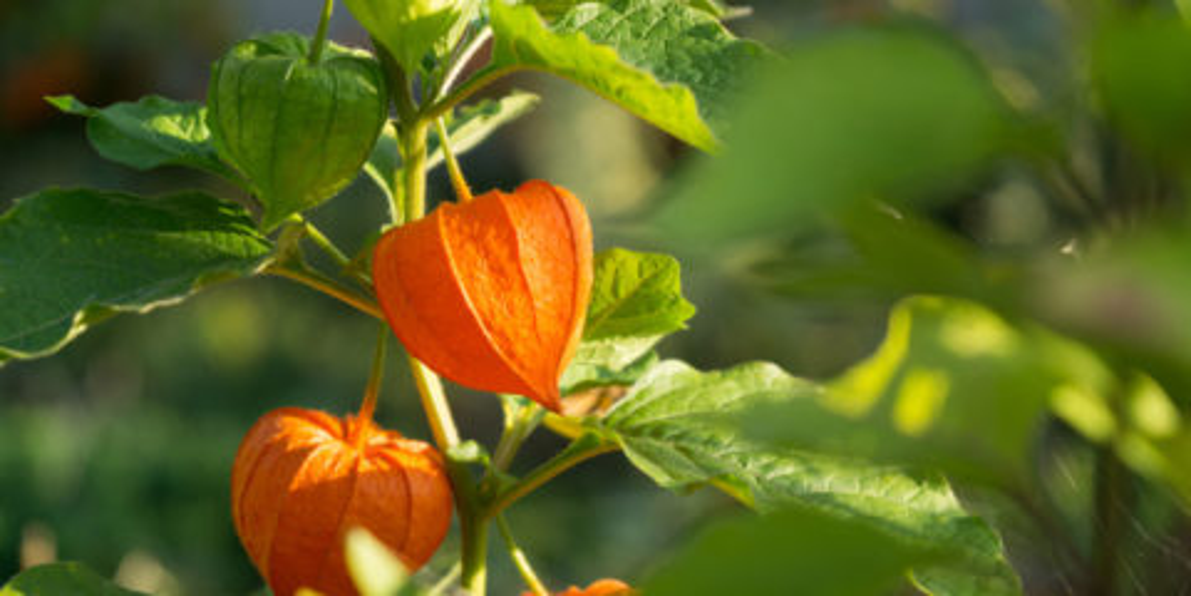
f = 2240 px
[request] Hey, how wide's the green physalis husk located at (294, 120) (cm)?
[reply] 3.9 cm
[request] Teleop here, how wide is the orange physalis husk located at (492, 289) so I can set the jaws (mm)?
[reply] It's about 46 mm across.
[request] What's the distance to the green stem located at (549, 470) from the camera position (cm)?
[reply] I'd estimate 52.2 cm.
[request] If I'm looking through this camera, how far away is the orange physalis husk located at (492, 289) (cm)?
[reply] 49.6 cm.
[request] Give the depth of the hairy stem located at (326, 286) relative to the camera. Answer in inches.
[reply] Depth: 20.4 in.
